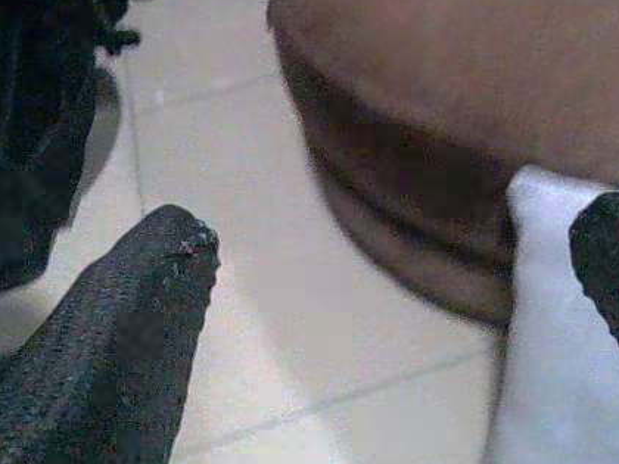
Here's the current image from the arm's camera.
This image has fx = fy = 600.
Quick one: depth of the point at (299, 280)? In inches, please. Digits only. 31.4
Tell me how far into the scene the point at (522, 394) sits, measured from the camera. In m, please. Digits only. 0.455
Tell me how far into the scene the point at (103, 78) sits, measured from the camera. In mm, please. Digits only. 1077
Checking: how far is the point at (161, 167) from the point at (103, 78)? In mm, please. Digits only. 259
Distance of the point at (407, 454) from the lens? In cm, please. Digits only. 66.0
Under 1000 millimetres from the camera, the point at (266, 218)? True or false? true
